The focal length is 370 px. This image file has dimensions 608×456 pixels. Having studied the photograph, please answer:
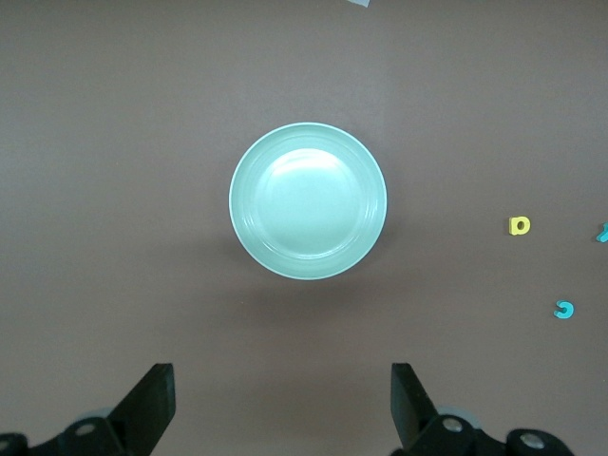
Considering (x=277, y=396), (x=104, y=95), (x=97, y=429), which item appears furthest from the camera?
(x=277, y=396)

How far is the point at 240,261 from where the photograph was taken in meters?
0.50

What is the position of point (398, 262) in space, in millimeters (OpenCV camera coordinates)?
(124, 41, 499)

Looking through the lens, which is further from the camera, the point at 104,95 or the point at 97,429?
the point at 104,95

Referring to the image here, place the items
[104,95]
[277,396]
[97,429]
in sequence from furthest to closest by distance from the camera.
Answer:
[277,396]
[104,95]
[97,429]

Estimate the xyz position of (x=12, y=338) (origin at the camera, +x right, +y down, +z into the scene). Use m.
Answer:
(-0.417, 0.151, 0.518)

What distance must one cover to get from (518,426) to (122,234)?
629mm

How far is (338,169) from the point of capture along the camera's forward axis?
475 mm

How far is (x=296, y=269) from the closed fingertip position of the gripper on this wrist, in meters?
0.32

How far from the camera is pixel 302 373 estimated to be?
1.719ft

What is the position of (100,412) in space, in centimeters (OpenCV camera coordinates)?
(-30.2, 26.4, 53.3)

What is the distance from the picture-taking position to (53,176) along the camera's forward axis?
18.99 inches

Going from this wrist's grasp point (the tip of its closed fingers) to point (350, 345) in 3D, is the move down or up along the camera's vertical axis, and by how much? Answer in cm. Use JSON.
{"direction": "down", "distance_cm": 9.7}

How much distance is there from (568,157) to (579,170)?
0.02m

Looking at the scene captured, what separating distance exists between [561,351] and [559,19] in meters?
0.44

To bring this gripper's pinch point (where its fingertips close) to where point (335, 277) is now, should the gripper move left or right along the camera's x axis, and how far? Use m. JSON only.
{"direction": "right", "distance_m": 0.050}

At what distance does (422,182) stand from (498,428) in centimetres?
38.1

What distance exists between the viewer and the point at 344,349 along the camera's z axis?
51.8 centimetres

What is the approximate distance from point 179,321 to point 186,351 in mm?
45

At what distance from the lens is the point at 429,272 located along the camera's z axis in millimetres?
501

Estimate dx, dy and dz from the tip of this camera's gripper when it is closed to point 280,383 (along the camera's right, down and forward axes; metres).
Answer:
(-0.027, 0.155, 0.362)

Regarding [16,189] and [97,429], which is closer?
[97,429]

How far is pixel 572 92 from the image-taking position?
46.4cm

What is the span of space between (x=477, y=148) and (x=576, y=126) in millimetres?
129

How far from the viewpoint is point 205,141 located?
47.5 cm

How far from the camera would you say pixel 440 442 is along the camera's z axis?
0.317ft
